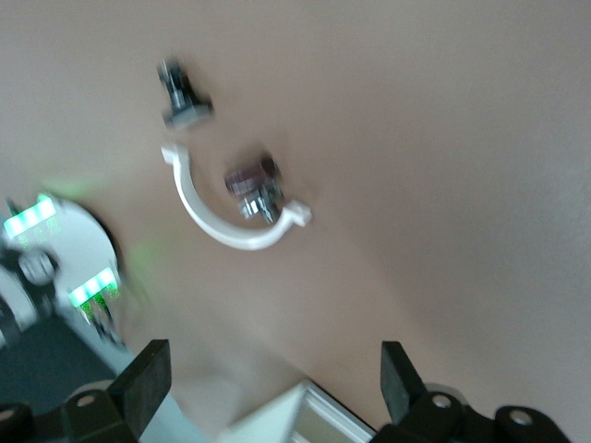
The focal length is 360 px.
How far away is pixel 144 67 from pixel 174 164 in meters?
0.116

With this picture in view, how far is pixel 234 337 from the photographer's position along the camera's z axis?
62.2cm

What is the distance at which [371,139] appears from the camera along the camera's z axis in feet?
1.179

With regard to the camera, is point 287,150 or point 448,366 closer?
point 287,150

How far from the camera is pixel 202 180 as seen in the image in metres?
0.469

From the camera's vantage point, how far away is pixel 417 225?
1.271 feet

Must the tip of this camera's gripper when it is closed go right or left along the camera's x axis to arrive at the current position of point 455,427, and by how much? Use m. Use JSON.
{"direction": "right", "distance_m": 0.052}

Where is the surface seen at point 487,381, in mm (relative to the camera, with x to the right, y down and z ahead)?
(245, 203, 460)

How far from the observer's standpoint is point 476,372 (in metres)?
0.461

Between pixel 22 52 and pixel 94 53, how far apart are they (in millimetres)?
126

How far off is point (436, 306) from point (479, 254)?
91mm

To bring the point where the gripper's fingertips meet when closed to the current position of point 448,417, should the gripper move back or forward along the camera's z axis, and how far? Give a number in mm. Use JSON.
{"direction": "back", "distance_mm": 67}

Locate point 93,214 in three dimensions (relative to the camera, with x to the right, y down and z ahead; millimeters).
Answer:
(-340, -18, 591)

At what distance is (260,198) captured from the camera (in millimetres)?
423

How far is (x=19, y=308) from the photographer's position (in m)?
0.487

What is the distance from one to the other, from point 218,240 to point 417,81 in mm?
331

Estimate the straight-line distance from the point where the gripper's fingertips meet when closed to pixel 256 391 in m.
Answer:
0.585

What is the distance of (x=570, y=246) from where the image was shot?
13.38 inches

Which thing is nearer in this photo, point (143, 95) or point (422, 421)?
point (422, 421)

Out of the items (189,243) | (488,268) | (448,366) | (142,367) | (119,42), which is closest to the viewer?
(142,367)

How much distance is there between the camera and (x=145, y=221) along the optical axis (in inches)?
21.67

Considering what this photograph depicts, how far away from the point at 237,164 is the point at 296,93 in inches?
4.66

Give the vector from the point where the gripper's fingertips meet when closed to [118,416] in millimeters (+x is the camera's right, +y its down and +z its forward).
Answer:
(-37, -11, -70)

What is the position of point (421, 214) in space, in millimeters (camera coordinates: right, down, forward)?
(131, -12, 379)

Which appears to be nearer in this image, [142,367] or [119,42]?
[142,367]

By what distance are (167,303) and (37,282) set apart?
0.201m

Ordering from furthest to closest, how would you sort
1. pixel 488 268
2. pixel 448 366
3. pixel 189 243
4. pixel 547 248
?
pixel 189 243 > pixel 448 366 > pixel 488 268 > pixel 547 248
